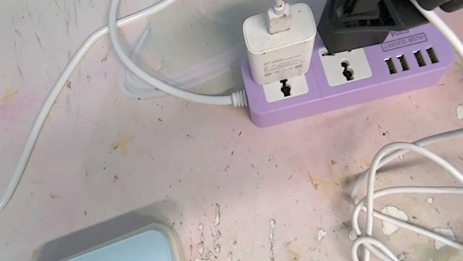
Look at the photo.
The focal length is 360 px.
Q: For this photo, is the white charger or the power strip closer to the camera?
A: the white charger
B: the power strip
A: A
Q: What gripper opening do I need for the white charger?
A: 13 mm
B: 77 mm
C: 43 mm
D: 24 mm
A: C
